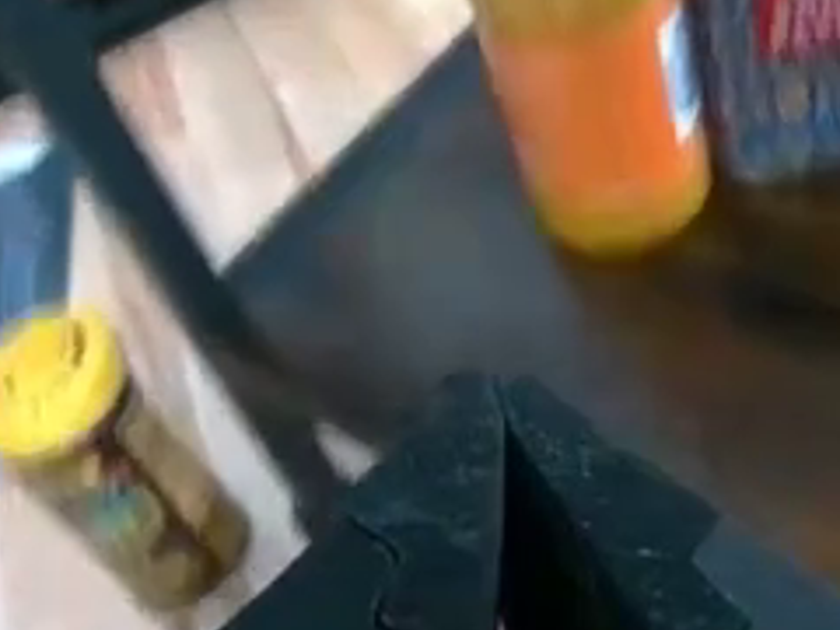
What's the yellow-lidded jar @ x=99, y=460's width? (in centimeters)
approx. 4.0 centimeters
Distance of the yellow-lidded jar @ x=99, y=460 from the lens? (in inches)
approx. 12.9 inches
